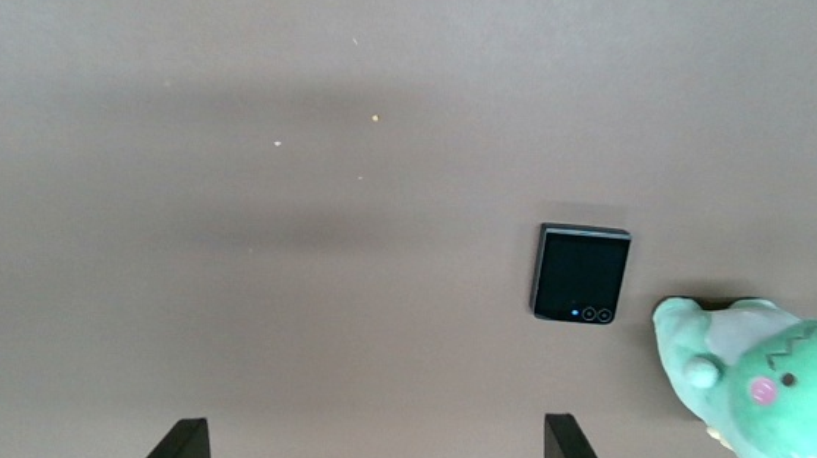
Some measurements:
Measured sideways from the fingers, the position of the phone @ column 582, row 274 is 0.153 m right.
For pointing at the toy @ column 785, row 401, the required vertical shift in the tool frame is down.
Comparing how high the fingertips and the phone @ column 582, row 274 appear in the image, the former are lower.
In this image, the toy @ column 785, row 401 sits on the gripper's right.
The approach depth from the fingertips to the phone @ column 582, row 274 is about 0.307 m.
